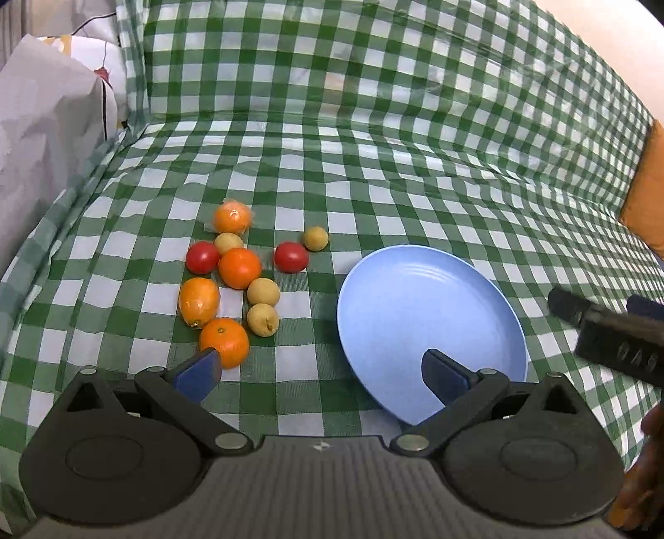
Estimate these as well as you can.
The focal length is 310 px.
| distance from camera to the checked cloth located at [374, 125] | 52 centimetres |
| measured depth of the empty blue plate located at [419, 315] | 29 centimetres |
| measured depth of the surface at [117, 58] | 32 centimetres |
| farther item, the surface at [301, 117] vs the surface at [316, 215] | The surface at [301, 117] |
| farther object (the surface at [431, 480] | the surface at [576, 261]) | The surface at [576, 261] |
